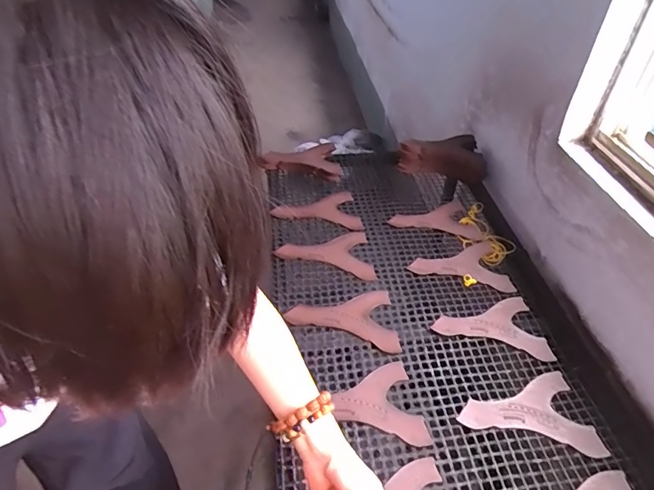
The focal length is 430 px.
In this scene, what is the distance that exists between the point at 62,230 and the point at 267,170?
1.168 m

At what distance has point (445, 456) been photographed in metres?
0.683

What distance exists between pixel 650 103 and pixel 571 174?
203 millimetres

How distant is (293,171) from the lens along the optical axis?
4.218 feet

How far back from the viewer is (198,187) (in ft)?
0.549

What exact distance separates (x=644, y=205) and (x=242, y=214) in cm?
83.6

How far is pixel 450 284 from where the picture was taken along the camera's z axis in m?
0.954

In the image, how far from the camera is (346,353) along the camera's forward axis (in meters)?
0.823

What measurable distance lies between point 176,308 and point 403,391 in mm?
664

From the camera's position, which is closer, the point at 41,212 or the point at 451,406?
the point at 41,212

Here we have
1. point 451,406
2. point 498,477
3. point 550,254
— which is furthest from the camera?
point 550,254

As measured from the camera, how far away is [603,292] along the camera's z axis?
0.814m

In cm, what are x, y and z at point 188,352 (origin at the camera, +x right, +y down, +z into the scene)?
(-5.8, 4.5, 18.5)

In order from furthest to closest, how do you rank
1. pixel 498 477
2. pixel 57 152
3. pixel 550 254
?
pixel 550 254 → pixel 498 477 → pixel 57 152

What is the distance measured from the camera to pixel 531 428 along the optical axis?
2.346ft

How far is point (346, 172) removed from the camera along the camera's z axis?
131.8 cm

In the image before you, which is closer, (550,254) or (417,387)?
(417,387)

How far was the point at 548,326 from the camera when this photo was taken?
86.2cm

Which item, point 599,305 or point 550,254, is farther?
point 550,254

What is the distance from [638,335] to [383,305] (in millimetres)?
465

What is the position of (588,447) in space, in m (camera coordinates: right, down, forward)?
(0.429, 0.332, 0.688)

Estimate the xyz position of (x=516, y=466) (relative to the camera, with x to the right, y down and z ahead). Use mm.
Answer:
(303, 352, 674)

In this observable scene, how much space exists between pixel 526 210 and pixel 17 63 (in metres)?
1.102
